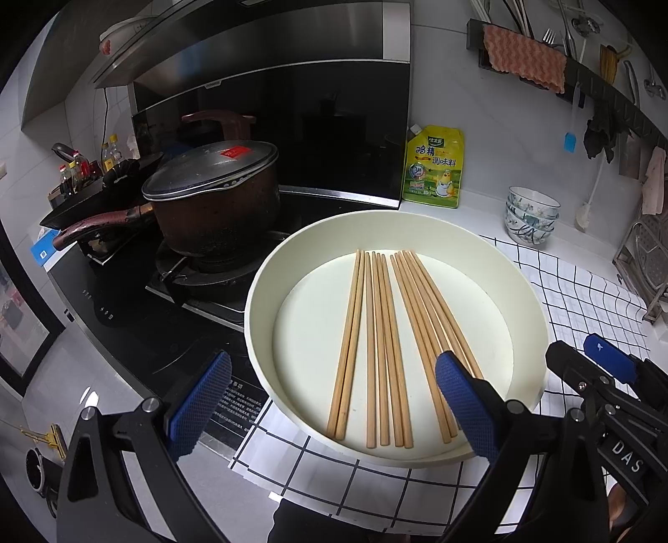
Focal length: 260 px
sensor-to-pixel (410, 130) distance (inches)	18.1
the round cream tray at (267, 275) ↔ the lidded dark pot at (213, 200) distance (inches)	4.1
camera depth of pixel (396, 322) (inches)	10.3
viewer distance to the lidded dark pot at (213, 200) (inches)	9.6
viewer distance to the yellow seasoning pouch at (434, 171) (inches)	19.0
